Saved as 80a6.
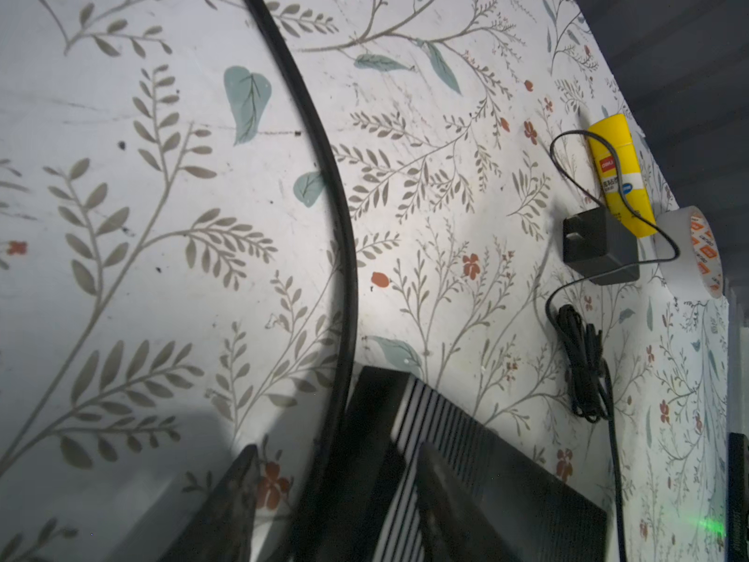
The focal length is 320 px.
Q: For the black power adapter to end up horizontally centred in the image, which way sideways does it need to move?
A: Left.
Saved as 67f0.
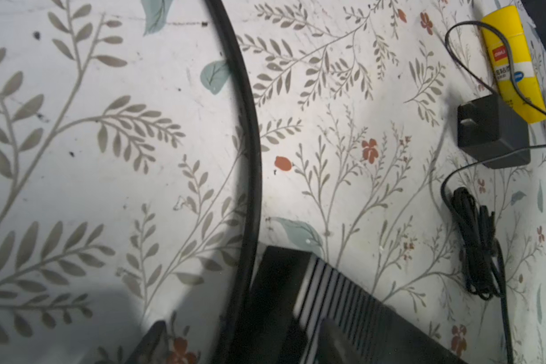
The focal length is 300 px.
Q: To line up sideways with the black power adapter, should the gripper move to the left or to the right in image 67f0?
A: Right.
